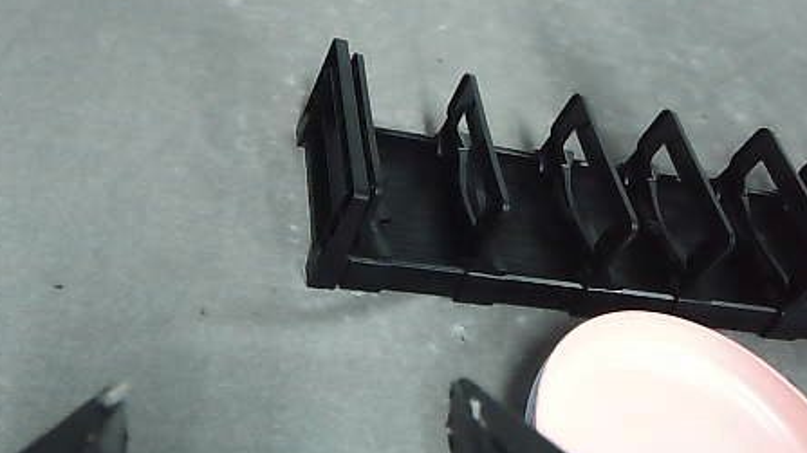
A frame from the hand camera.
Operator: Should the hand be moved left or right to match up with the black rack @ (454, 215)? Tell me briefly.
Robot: It's right for the black rack @ (454, 215).
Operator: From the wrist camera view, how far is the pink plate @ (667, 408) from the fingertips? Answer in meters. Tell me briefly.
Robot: I estimate 0.396 m.
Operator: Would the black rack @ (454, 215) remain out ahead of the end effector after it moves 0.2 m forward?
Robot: yes
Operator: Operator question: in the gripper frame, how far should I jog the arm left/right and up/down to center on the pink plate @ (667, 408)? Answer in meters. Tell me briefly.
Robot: You'd move 0.206 m to the right and 0.188 m down.
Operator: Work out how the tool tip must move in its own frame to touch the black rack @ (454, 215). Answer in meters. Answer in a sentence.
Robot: You'd move 0.098 m to the right, 0.104 m down and 0.357 m forward.
